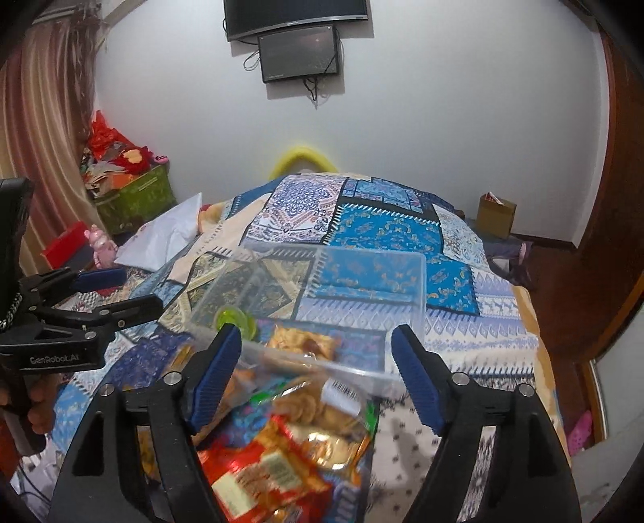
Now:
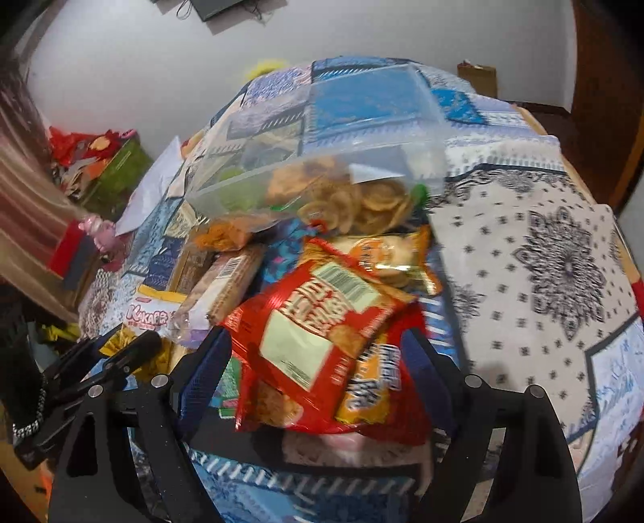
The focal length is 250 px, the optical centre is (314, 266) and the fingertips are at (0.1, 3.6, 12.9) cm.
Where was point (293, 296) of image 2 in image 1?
[243, 470]
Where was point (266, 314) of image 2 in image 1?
[222, 471]
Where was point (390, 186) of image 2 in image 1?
[347, 414]
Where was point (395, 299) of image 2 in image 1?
[311, 488]
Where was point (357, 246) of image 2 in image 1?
[307, 440]
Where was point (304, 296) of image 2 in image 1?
[250, 472]
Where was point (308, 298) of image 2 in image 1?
[252, 474]
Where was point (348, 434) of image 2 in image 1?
out of view
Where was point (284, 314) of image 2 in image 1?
[233, 477]
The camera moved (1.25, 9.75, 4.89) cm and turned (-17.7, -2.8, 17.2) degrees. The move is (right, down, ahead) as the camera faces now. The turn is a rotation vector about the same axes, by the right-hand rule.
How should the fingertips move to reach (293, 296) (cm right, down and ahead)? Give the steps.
Same point in image 1: (243, 470)
Lens distortion: too large to triangulate
Estimated depth ≈ 12.6 cm
Right of the camera = (x − centre x) × depth ÷ focal length = (293 − 314) × 12.6 ÷ 250 = -1.1 cm
Down from the camera = (y − centre y) × depth ÷ focal length = (296 − 266) × 12.6 ÷ 250 = 1.5 cm
From the fingertips = (right, down, depth) − fingertips = (-1.1, 1.5, 12.6) − (0.1, 3.6, 12.9) = (-1.2, -2.1, -0.3) cm
Between the fingers? no
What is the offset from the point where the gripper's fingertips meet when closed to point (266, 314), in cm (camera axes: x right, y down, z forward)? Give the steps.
Same point in image 1: (222, 471)
Lens distortion: too large to triangulate
Estimated depth ≈ 12.5 cm
Right of the camera = (x − centre x) × depth ÷ focal length = (266 − 314) × 12.5 ÷ 250 = -2.4 cm
Down from the camera = (y − centre y) × depth ÷ focal length = (314 − 266) × 12.5 ÷ 250 = 2.4 cm
From the fingertips = (right, down, depth) − fingertips = (-2.4, 2.4, 12.5) − (0.1, 3.6, 12.9) = (-2.5, -1.2, -0.4) cm
Between the fingers? maybe
